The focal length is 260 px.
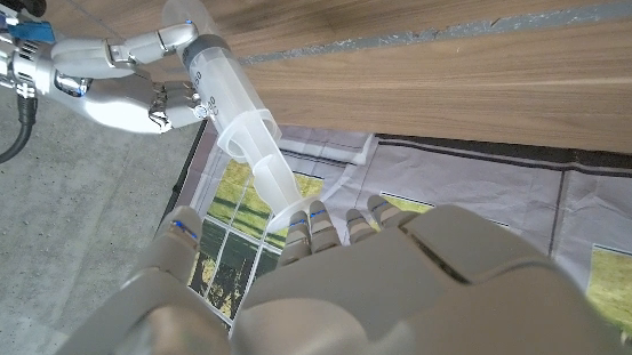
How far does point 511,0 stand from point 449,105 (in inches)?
7.23

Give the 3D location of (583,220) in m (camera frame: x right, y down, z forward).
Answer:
(0.409, 0.061, 0.384)

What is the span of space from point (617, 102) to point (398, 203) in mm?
325

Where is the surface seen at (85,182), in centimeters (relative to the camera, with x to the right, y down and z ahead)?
(-68.9, 1.4, 77.2)

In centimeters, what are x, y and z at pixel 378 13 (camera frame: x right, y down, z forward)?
(7.7, -18.3, 31.7)

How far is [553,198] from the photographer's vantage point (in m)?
0.414

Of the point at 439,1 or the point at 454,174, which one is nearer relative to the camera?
the point at 439,1

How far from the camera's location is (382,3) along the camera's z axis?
1.004 ft

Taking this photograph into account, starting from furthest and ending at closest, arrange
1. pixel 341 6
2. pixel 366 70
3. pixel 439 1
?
pixel 366 70
pixel 341 6
pixel 439 1

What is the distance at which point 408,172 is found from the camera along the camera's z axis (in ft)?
1.798

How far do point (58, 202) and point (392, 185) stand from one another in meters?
0.913

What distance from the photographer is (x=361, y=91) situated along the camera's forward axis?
48.2 cm

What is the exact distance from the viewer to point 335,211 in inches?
23.23

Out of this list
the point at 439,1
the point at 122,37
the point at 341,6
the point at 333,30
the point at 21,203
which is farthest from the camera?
the point at 21,203

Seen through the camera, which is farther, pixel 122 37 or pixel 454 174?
pixel 122 37

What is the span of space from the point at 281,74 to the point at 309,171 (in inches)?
9.36

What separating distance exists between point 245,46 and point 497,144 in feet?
1.647

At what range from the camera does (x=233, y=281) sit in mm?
680

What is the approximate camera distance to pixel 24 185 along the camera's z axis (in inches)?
26.82

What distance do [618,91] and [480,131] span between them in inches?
6.97

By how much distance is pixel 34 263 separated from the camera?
2.305 feet

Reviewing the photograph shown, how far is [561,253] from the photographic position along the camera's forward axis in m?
0.379

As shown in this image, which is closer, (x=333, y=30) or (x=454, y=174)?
(x=333, y=30)
